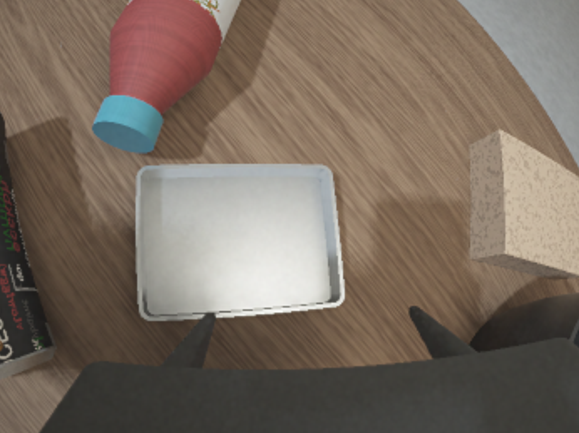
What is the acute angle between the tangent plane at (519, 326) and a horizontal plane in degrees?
83 degrees
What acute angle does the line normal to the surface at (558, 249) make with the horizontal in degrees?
90 degrees
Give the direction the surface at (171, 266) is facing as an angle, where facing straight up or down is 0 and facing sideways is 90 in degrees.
0 degrees
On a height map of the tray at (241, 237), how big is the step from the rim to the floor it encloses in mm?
13 mm
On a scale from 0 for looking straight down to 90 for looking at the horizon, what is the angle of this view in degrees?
20 degrees
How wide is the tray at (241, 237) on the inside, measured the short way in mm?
67 mm
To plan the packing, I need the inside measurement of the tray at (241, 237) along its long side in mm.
92 mm
